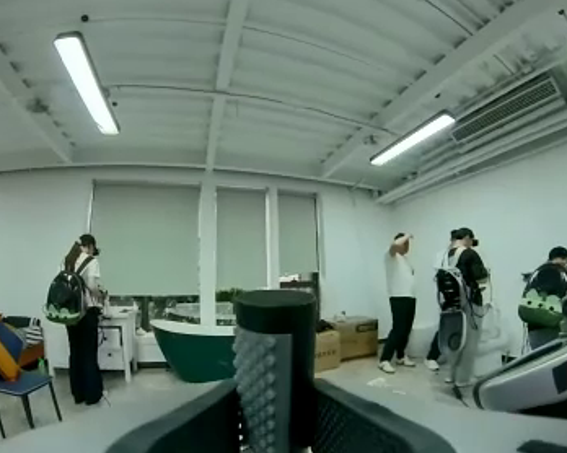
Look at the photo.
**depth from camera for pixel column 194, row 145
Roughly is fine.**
approximately 2.94 m

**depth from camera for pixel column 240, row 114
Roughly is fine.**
approximately 2.46 m

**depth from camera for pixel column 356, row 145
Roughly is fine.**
approximately 2.84 m

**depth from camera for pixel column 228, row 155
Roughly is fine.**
approximately 3.19 m

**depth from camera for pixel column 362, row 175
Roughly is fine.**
approximately 3.87 m

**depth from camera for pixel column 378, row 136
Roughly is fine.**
approximately 2.65 m

